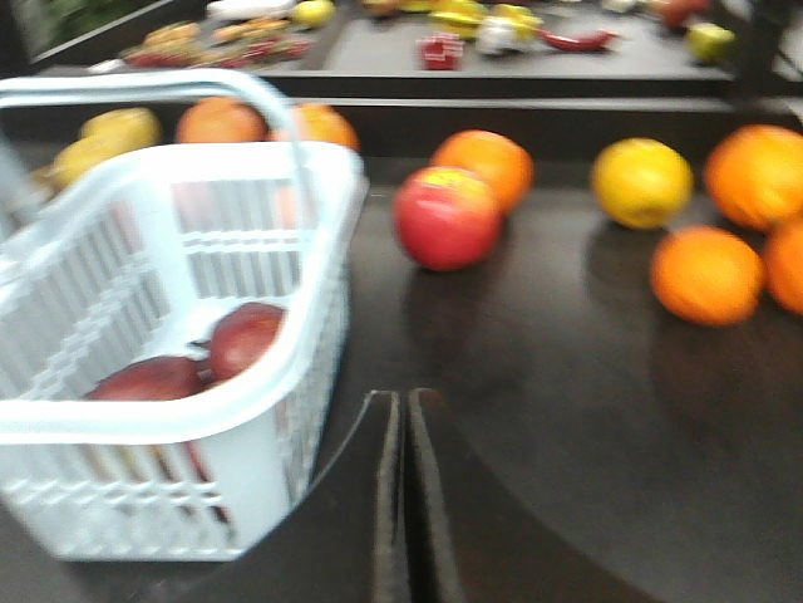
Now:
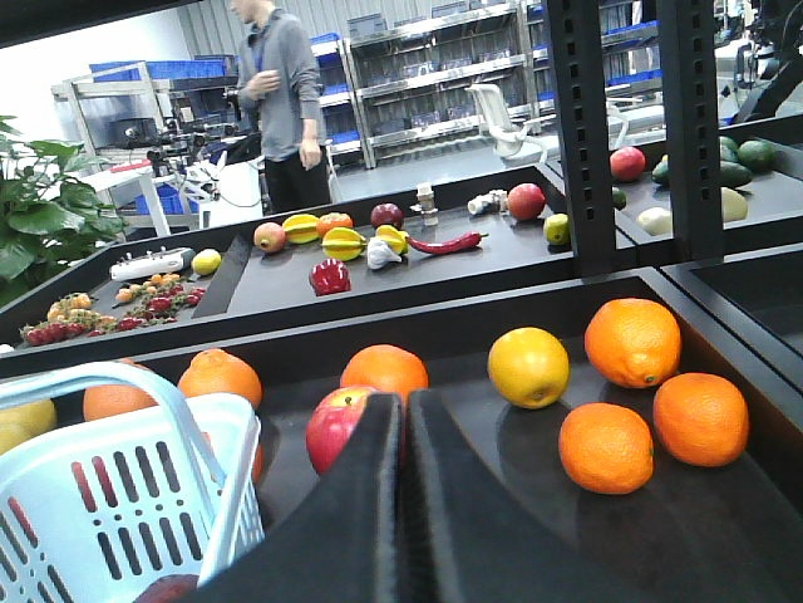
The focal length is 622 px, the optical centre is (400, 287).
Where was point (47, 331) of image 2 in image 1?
[145, 58]
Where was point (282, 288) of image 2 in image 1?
[388, 55]
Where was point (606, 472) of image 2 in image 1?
[701, 300]
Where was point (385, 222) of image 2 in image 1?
[509, 3]
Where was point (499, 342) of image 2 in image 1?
[615, 151]
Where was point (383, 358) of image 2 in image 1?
[485, 145]
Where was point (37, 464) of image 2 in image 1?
[141, 175]
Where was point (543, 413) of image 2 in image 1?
[641, 234]
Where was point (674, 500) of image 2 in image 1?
[762, 342]
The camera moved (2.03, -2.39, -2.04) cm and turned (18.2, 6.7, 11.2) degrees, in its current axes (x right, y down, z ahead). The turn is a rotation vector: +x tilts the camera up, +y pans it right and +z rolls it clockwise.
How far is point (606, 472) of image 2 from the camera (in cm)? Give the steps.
Same point in image 1: (701, 300)
Lens distortion: small
With the camera's turn undone = (701, 300) rotated by (-18.2, -6.7, -11.2) degrees = (642, 446)
Parallax in x = 642 - 606 = 36 px
Pixels from centre = 642 - 400 = 242 px
Depth = (focal length × move right - pixels from centre × move ahead) / parallax = (622 × 2.03 - 242 × (-2.04)) / 36 = (1262.66 - (-493.68)) / 36 = 1756.34 / 36 = 48.8 cm
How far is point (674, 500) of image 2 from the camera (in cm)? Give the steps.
Same point in image 1: (762, 342)
Lens distortion: small
With the camera's turn undone = (762, 342) rotated by (-18.2, -6.7, -11.2) degrees = (712, 475)
Parallax in x = 712 - 674 = 38 px
Pixels from centre = 712 - 400 = 312 px
Depth = (focal length × move right - pixels from centre × move ahead) / parallax = (622 × 2.03 - 312 × (-2.04)) / 38 = (1262.66 - (-636.48)) / 38 = 1899.14 / 38 = 50.0 cm
